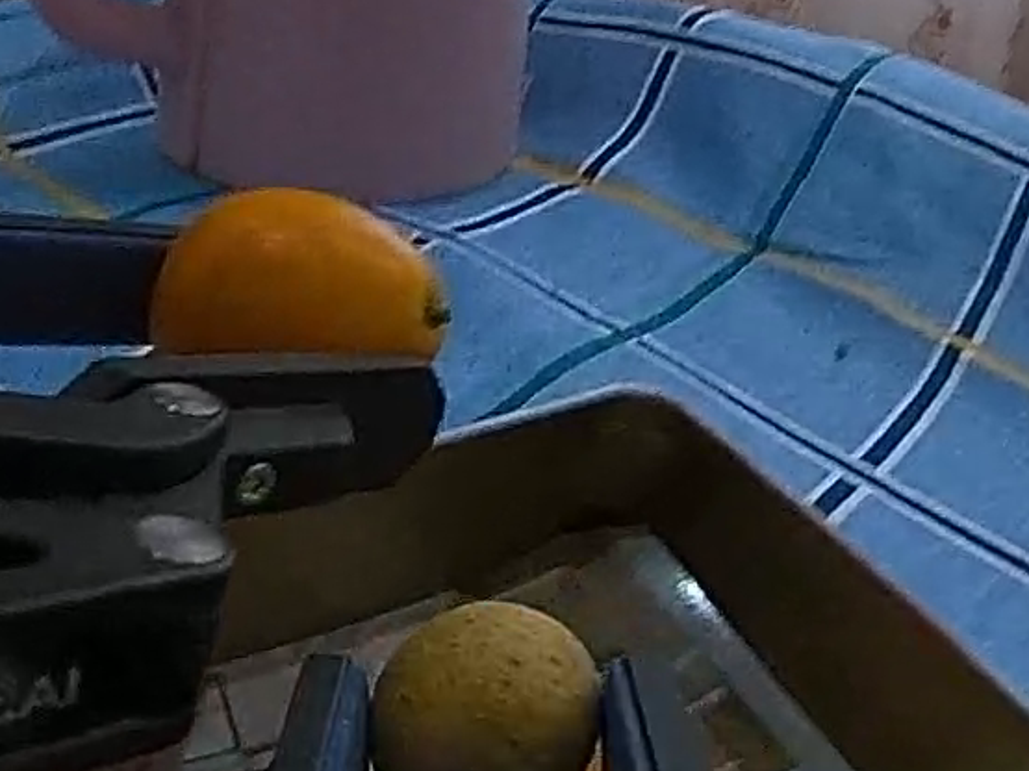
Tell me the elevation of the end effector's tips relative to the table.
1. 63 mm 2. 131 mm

1. 63 mm

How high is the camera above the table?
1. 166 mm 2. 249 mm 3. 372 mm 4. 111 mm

1. 166 mm

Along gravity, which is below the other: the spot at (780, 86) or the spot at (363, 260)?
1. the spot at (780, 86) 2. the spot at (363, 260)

1. the spot at (780, 86)

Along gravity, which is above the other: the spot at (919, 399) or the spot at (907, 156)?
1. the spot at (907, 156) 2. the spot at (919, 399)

1. the spot at (907, 156)

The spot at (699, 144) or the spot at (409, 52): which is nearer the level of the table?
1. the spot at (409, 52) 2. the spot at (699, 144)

2. the spot at (699, 144)

